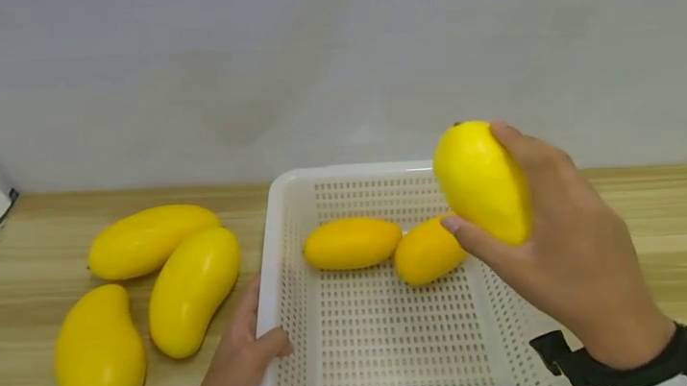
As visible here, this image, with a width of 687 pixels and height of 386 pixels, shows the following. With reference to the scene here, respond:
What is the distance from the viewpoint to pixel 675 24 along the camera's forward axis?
54.1cm

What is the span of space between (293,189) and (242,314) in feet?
0.534

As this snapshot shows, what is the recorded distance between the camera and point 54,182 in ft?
2.278

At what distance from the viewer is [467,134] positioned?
1.196 ft

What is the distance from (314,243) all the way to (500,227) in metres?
0.261

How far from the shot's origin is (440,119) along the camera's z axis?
64.5 cm

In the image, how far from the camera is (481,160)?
35.3 cm

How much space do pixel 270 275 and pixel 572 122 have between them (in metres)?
0.452

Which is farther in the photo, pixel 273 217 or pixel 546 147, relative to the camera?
pixel 273 217

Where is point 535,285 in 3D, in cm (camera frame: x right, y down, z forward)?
(12.4, 6.5, 32.9)

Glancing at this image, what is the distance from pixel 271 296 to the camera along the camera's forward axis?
47.4cm

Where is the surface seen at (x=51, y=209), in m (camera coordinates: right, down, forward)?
(-0.413, 0.025, 0.690)

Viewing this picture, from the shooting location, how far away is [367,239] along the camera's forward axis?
57.1 centimetres

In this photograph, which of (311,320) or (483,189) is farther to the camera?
(311,320)

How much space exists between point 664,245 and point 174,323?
573 millimetres

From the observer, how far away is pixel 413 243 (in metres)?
0.582

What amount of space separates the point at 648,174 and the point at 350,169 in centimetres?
43.1

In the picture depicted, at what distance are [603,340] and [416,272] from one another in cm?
26.5

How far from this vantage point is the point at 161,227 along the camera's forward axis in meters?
0.591

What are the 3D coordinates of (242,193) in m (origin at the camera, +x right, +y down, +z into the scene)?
(-0.144, 0.000, 0.699)
